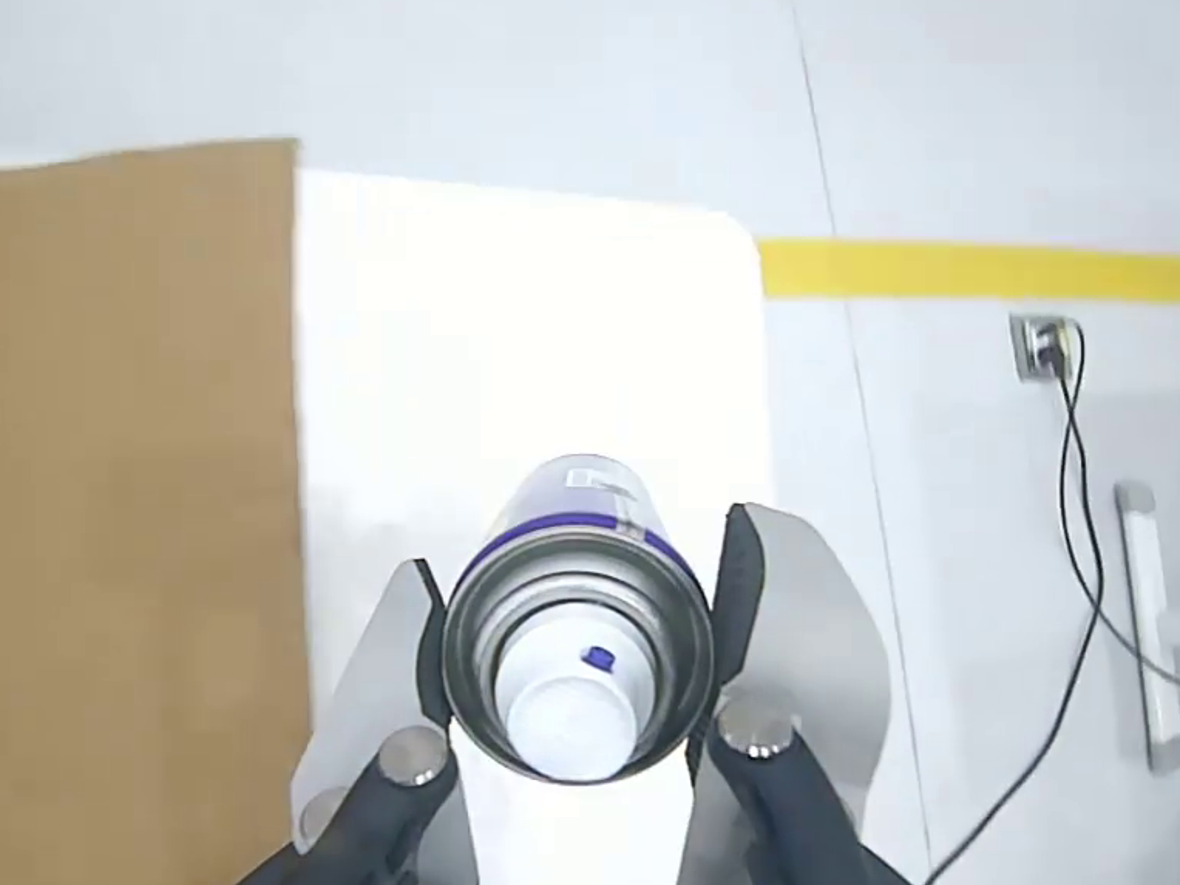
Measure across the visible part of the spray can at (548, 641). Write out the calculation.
Actual size ≈ 3.8 cm
Edges: (450, 696), (686, 565)
Size in the image = sqrt((686 - 450)^2 + (696 - 565)^2) = 270 px
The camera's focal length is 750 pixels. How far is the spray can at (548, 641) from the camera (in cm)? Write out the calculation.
Distance = focal length * actual size / size in the image = 750 * 3.8 / 270 = 10.6 cm
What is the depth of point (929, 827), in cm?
108.2
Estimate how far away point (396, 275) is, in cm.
39.9
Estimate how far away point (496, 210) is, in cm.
41.7
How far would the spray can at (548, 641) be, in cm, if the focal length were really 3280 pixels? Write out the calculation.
Distance = focal length * actual size / size in the image = 3280 * 3.8 / 270 = 46.2 cm
